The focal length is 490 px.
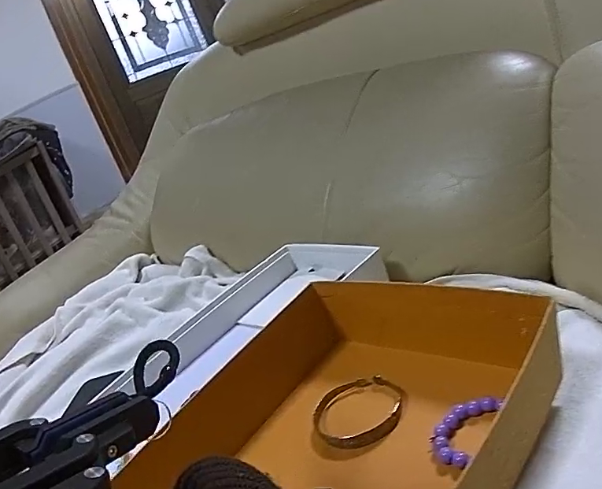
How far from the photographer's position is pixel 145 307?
0.63 metres

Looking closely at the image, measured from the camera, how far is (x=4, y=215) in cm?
177.7

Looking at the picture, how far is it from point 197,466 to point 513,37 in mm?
577

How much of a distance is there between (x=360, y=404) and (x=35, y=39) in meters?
2.95

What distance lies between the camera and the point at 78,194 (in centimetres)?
261.2

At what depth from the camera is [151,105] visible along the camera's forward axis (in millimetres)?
2953

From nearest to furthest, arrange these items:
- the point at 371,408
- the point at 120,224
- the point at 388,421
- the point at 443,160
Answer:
the point at 388,421 < the point at 371,408 < the point at 443,160 < the point at 120,224

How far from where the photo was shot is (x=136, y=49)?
2870mm

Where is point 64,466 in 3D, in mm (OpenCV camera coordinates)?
(-80, 70, 136)

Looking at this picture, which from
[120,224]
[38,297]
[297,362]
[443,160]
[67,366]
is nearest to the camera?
[297,362]

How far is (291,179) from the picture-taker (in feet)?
2.03

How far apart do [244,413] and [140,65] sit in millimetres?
3047

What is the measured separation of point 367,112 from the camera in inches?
22.44

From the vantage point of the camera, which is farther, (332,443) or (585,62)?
(585,62)

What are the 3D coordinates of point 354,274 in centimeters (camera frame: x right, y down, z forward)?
(4.9, 2.7, 44.4)

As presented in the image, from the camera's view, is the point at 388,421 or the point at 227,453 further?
the point at 227,453

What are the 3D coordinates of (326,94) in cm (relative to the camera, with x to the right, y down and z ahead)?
(3.5, -21.0, 65.3)

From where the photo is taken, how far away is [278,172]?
2.100 ft

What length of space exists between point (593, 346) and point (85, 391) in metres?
0.52

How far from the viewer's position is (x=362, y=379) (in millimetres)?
335

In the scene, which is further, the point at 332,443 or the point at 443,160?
the point at 443,160

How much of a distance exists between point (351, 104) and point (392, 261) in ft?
0.73

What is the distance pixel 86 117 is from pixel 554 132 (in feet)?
9.09
